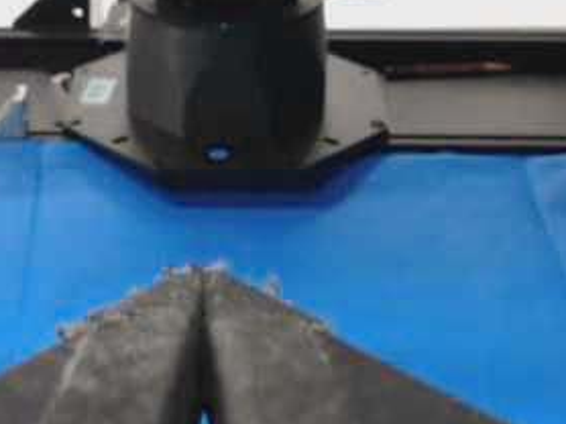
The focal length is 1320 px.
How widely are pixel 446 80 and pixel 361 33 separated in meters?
0.069

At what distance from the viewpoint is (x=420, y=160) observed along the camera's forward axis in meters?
0.821

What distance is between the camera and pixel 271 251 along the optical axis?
0.718 meters

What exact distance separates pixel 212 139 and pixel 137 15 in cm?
8.4

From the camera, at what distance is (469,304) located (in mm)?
687

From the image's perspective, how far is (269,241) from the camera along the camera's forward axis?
72.8cm

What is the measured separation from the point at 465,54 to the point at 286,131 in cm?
21.5

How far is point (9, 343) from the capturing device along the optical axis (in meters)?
0.629

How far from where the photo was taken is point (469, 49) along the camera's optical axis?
943 mm

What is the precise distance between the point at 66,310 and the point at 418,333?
0.176 meters

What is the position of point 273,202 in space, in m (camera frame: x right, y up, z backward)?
(-0.005, 0.005, -0.764)

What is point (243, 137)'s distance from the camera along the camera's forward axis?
77.4 cm

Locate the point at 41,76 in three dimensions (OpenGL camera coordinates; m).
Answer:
(-0.167, 0.094, -0.912)

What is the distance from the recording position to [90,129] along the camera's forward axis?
0.795 meters

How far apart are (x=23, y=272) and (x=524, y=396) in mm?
262

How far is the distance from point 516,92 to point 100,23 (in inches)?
11.66

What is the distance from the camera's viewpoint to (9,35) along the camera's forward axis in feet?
3.039

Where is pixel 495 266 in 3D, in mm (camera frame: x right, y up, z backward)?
(114, -29, -720)
